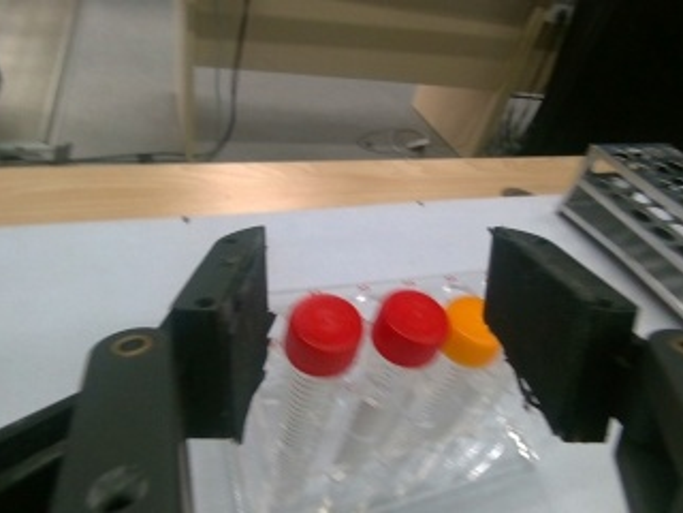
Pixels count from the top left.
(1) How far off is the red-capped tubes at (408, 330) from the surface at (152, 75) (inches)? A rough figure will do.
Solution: 88 in
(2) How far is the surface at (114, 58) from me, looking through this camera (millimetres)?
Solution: 2077 mm
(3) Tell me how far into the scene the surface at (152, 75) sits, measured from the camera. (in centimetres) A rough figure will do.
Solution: 202 cm
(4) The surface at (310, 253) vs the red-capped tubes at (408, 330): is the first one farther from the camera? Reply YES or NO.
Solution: YES
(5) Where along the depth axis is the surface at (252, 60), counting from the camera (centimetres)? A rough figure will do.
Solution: 141 cm
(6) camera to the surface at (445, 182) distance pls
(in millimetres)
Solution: 490 mm
